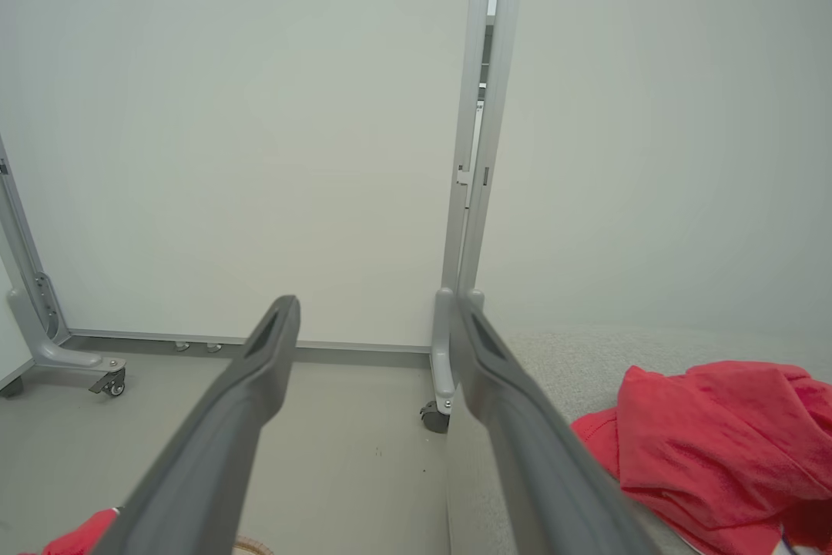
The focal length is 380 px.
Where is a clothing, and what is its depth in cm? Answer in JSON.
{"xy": [722, 442], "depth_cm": 21.3}
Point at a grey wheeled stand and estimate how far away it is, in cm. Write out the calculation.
Location: (55, 357)
Edge pixels: (15, 316), (122, 391)
Size in pixels = sqrt((122 - 15)**2 + (391 - 316)**2) = 131 px
True size ~ 27.4 cm
Depth = focal length * true size / size in pixels = 380 * 27.4 / 131 = 79.5 cm
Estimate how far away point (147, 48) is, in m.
0.675
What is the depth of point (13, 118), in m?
0.737
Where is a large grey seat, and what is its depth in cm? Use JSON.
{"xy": [575, 359], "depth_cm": 40.7}
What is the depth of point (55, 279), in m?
0.890
